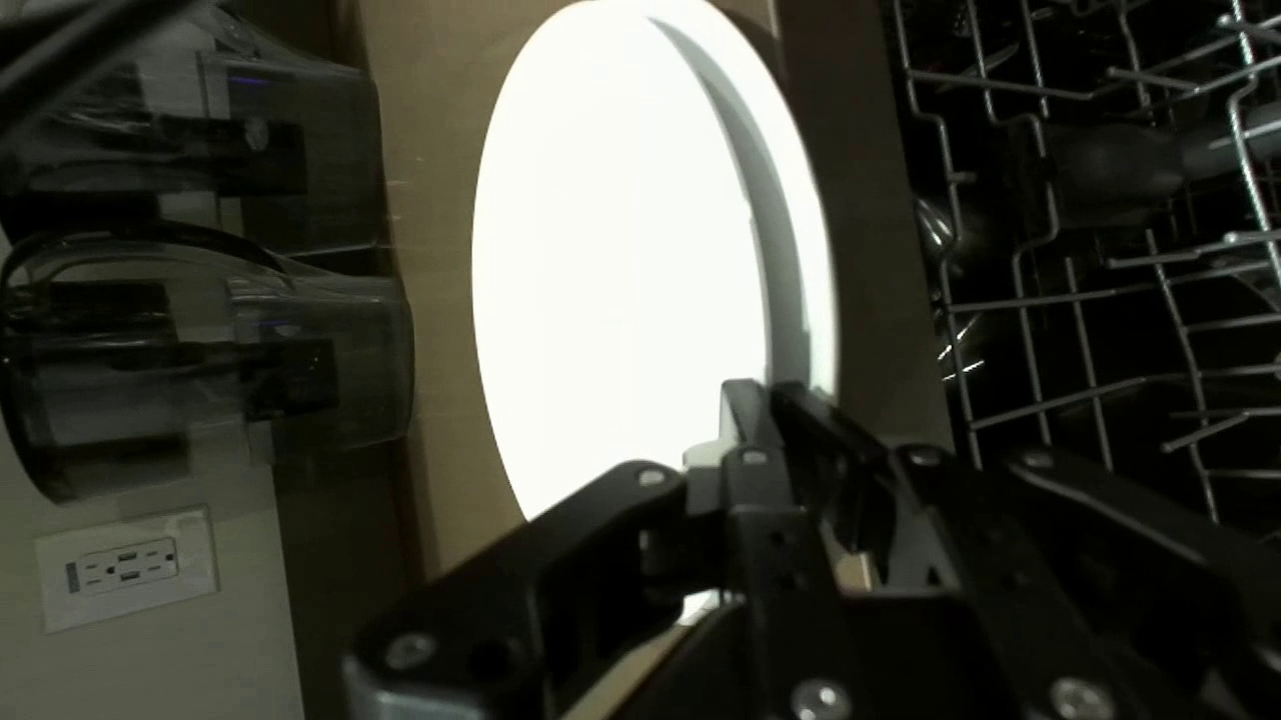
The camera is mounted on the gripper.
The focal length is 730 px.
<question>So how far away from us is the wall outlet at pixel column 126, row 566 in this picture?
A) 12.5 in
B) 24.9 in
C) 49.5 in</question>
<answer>B) 24.9 in</answer>
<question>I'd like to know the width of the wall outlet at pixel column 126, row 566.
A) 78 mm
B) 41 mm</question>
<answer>A) 78 mm</answer>
